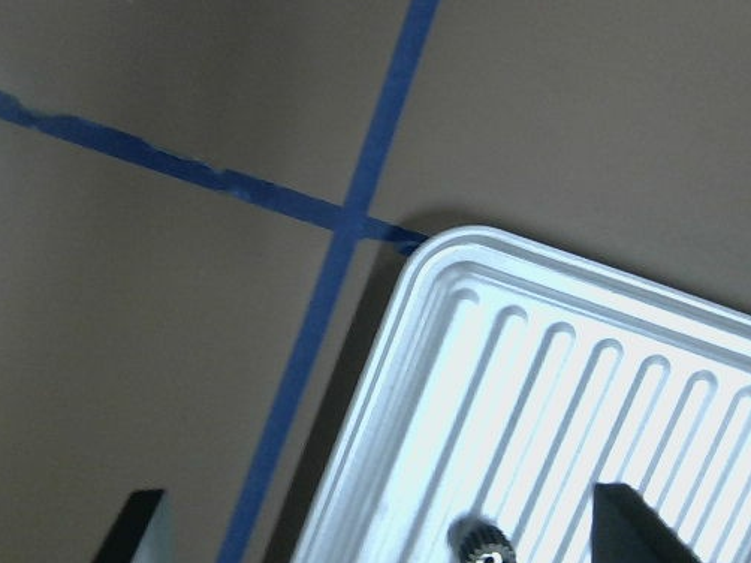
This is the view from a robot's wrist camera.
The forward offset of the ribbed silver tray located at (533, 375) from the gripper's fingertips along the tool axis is 4.3 inches.
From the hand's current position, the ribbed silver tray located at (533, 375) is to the right.
